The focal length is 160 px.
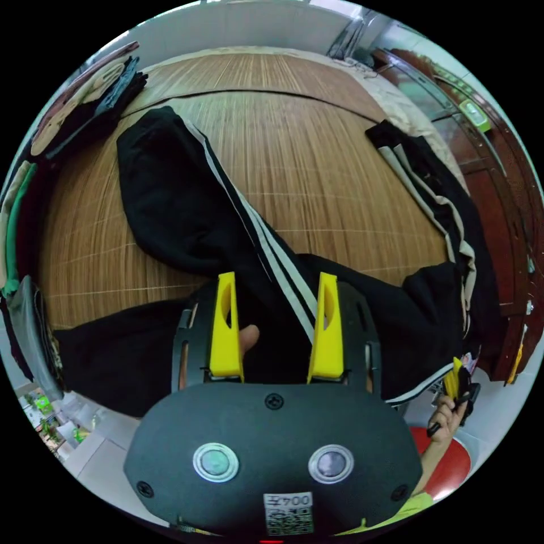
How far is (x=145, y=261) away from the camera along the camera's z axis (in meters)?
0.134

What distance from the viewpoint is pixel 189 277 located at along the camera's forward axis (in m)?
0.142

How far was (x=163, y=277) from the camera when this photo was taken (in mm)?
136
